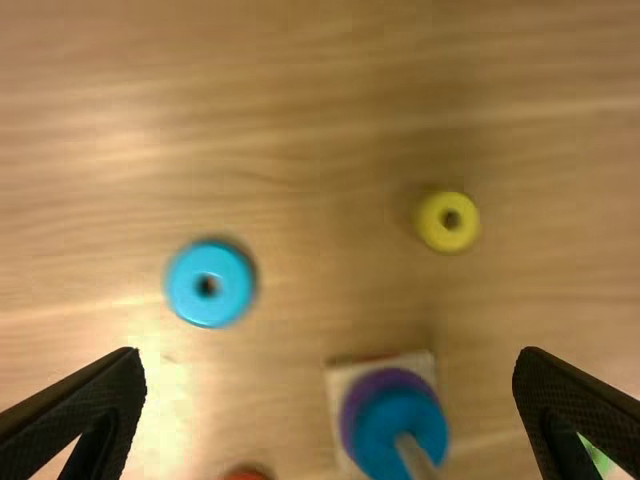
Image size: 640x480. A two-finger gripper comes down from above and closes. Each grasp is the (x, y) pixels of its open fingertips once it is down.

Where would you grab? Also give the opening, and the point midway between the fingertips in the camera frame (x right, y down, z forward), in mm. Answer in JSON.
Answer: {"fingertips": [[173, 239], [250, 324]], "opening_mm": 85, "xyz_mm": [-82, 33, 291]}

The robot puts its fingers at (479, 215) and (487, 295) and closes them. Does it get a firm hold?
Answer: No

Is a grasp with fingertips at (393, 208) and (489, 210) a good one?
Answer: Yes

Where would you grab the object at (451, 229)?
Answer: [[438, 180], [445, 262]]

